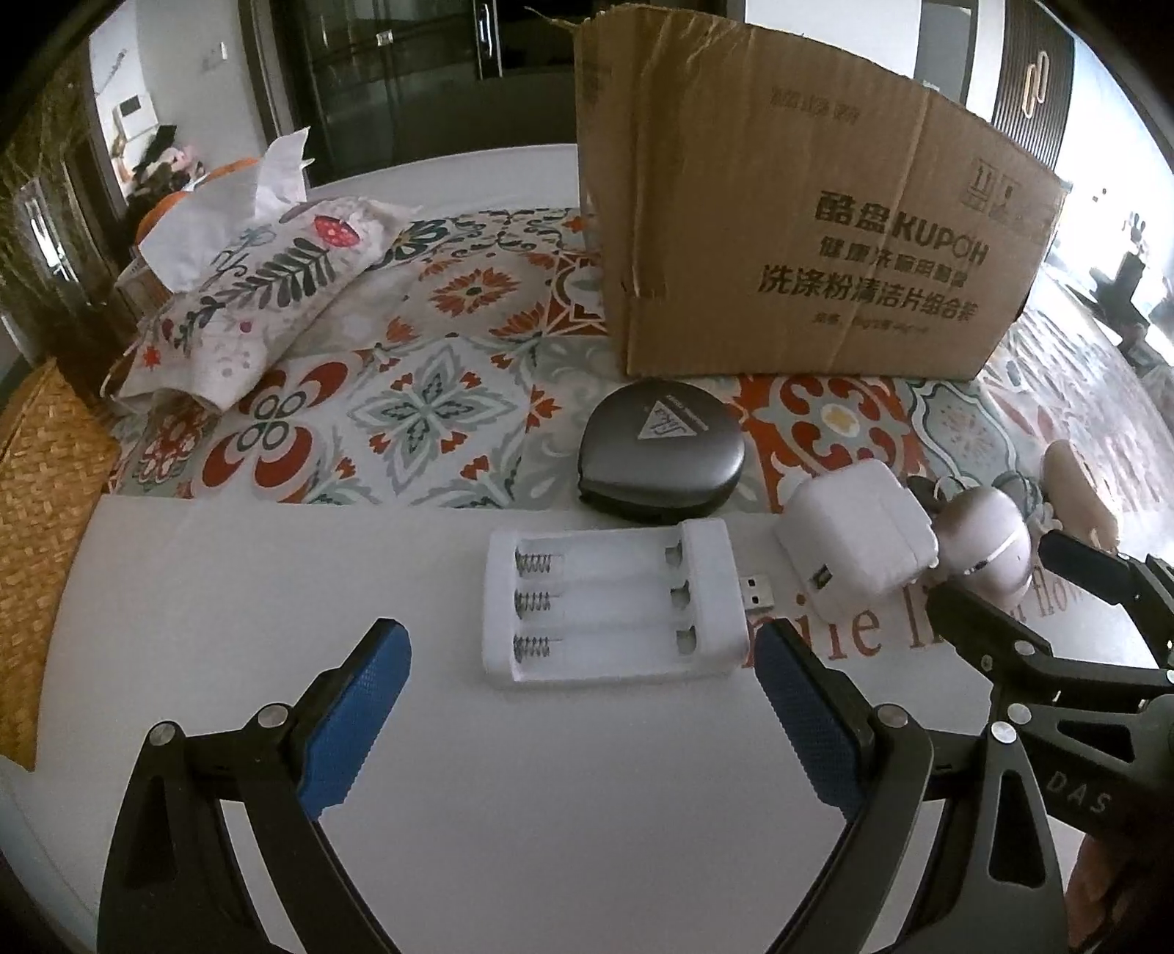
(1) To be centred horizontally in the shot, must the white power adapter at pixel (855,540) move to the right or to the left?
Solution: left
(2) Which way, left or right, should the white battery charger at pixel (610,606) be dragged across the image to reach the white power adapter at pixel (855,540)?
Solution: right
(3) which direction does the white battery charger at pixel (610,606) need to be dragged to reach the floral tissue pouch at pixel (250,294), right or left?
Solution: left
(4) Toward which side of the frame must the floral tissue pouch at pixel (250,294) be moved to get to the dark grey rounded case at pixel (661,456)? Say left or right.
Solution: right
